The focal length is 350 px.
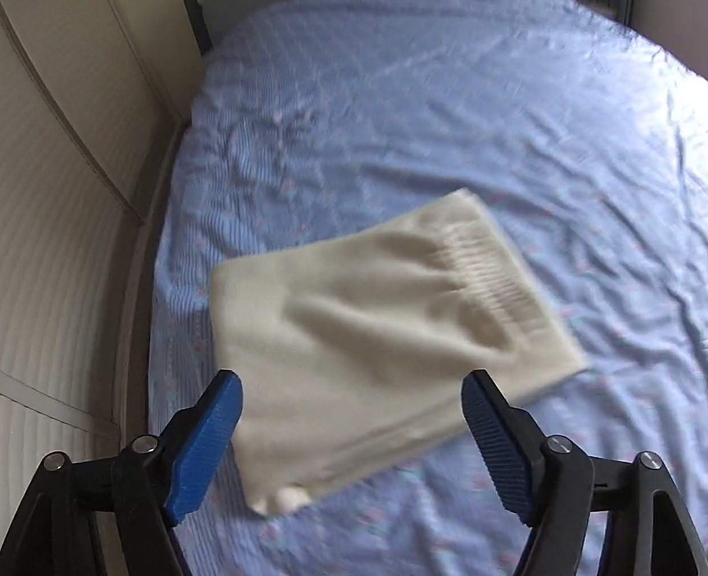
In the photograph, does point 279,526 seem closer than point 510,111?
Yes

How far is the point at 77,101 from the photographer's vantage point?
868 mm

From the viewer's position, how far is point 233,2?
42.95 inches

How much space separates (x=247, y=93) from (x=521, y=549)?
0.954 m

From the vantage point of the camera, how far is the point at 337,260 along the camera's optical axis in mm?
343

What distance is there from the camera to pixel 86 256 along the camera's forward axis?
88.5 centimetres

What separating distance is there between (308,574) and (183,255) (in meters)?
0.427

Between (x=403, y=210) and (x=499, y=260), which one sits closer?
(x=499, y=260)

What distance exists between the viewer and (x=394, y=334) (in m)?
0.295

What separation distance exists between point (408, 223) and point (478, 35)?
29.96 inches

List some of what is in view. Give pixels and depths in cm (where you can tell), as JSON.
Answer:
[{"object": "bed", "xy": [527, 124], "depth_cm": 46.8}, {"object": "pants", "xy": [372, 347], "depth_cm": 29.5}, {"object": "padded cream wall", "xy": [13, 181]}]

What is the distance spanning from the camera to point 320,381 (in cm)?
28.9

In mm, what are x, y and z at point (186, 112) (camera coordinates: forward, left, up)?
(1729, 991, 1038)

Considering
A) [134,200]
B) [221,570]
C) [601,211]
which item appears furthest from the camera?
[134,200]

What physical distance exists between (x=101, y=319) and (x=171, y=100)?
1.433 m

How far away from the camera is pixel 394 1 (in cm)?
93.2

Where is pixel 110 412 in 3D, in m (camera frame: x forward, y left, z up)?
(0.804, 0.712, -0.368)

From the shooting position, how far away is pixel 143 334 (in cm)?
106.1
